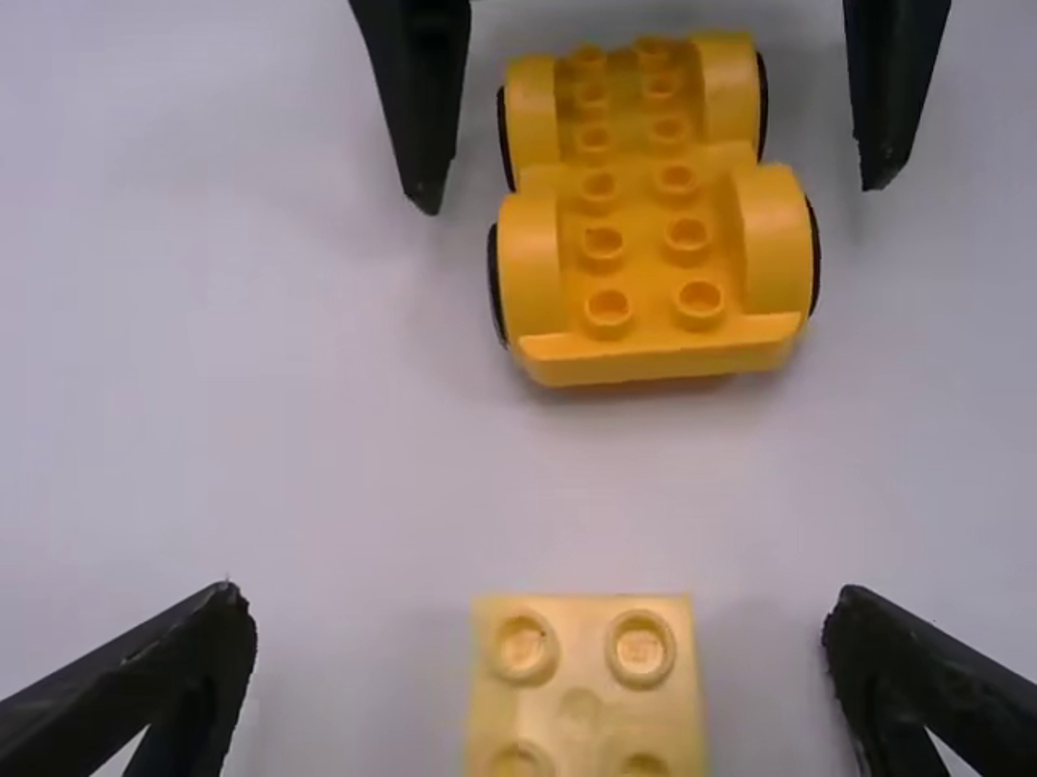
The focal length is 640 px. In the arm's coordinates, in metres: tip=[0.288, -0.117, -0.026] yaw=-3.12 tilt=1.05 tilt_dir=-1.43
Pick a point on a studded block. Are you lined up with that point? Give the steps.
Studded block: pixel (584, 688)
Where the gripper would land, going straight down: (535, 623)
Offset right in the image ≈ 0.008 m
Offset up in the image ≈ -0.010 m
Image right, in the arm's axes = (cos(yaw), sin(yaw)) = (cos(-3.12), sin(-3.12)) = (-1.000, -0.022)
Image up, in the arm's axes = (-sin(yaw), cos(yaw)) = (0.022, -1.000)
Move = offset right * image right + offset up * image up = 0.008 * (-1.000, -0.022) + (-0.010) * (0.022, -1.000) = (-0.008, 0.010) m
Target = tip + move = (0.288, -0.117) + (-0.008, 0.010) = (0.280, -0.107) m
Length of the move = sqrt((-0.008)^2 + 0.010^2) = 0.013 m
Lined up (within 0.02 m)? 0.013 < 0.02, so yes
